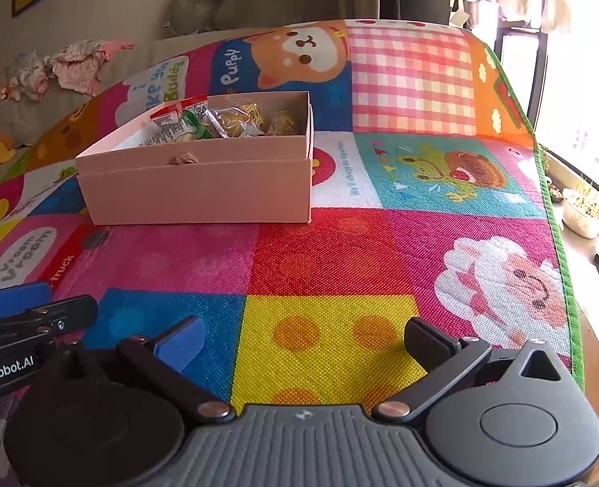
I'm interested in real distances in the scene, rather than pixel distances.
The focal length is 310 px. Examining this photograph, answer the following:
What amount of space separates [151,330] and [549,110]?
2.76 meters

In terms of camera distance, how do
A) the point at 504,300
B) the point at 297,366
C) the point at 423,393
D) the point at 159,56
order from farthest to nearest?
1. the point at 159,56
2. the point at 504,300
3. the point at 297,366
4. the point at 423,393

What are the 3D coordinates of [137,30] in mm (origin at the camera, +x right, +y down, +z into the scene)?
(-679, -889, 910)

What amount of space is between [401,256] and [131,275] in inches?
7.41

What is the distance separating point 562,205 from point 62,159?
222.9 centimetres

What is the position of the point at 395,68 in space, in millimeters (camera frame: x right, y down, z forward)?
(134, -248, 366)

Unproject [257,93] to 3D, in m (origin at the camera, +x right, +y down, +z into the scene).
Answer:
(-0.052, -0.185, 0.345)

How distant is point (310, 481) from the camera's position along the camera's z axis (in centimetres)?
3.8

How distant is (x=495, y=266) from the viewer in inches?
7.64

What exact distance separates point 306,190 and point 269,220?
3.7 centimetres

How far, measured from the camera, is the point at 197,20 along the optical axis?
2.909 ft

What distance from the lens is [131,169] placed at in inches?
8.04

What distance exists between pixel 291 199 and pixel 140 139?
0.20 meters

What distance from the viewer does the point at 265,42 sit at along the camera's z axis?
379 millimetres

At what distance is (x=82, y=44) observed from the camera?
798 mm

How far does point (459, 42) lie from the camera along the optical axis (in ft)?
1.16

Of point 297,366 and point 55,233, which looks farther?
point 55,233

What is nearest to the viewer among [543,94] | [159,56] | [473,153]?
[473,153]

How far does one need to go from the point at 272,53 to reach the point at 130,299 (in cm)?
37.1

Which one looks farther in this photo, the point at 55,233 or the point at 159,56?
the point at 159,56

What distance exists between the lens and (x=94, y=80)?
0.86 metres

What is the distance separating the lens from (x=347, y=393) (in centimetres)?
12.7

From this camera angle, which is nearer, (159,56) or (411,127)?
(411,127)
